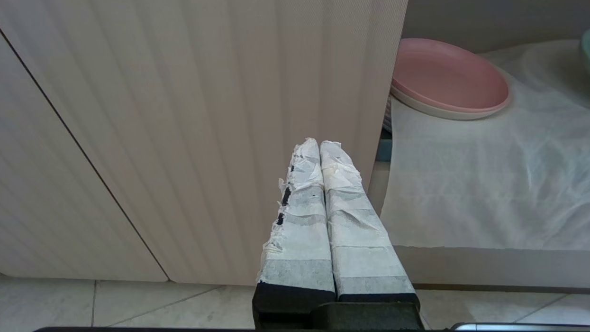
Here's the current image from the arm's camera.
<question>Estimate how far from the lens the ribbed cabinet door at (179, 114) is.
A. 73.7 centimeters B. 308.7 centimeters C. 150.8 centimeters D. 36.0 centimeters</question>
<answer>D</answer>
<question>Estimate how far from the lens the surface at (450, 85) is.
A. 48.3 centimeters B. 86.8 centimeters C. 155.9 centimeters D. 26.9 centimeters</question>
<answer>A</answer>
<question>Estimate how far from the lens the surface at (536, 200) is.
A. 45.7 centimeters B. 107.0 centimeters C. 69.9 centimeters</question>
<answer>A</answer>
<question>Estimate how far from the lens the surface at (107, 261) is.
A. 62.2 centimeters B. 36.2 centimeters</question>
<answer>A</answer>
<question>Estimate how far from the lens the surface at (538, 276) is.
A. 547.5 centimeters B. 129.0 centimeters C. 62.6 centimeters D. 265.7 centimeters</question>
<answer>C</answer>
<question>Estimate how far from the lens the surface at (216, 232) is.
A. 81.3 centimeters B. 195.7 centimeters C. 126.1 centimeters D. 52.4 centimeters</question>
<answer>D</answer>
